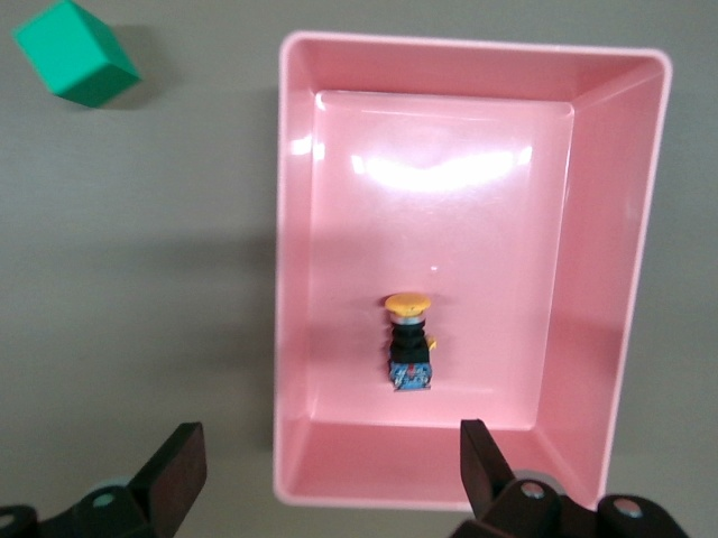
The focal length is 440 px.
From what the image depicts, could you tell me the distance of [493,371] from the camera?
1.312ft

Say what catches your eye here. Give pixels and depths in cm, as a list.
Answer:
- button (408, 342): 36.7 cm
- tray (295, 224): 31.8 cm

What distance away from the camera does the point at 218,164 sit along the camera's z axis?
0.370 m

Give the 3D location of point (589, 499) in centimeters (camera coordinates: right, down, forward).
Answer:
(16.7, 16.7, 31.4)

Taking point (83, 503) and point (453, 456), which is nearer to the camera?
point (83, 503)

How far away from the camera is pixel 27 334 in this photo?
396 mm

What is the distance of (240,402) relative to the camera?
408 millimetres

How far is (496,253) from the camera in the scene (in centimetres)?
38.0

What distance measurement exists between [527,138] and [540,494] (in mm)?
322

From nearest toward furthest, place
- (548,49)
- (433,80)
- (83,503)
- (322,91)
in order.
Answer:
(83,503), (548,49), (433,80), (322,91)

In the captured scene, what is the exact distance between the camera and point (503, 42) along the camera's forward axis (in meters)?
0.352

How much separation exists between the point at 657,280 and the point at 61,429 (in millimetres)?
573

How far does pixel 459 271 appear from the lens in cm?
38.4

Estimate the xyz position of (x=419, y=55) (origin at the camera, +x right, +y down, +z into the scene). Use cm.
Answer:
(3.7, -14.0, 28.1)

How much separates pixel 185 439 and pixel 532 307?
328 mm

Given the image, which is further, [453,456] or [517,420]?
[517,420]

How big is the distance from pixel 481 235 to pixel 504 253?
26mm

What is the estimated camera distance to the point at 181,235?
0.381 m
